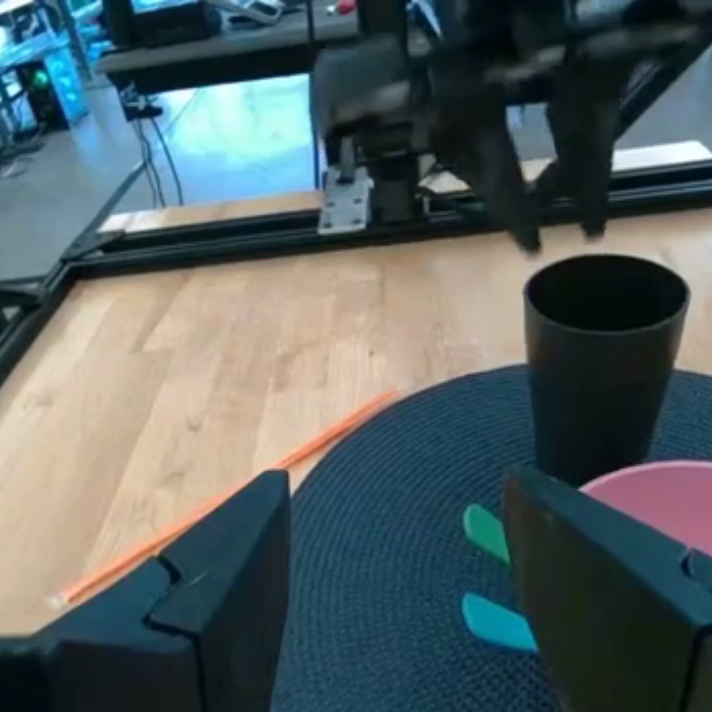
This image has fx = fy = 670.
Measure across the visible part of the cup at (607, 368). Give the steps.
Actual span ~ 6.5 cm
Endpoints: (530, 372), (671, 366)
Span in the image = sqrt((671 - 530)**2 + (372 - 366)**2) = 141 px
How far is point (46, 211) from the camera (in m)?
3.469
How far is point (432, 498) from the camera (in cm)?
41.0
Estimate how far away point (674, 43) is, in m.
0.290
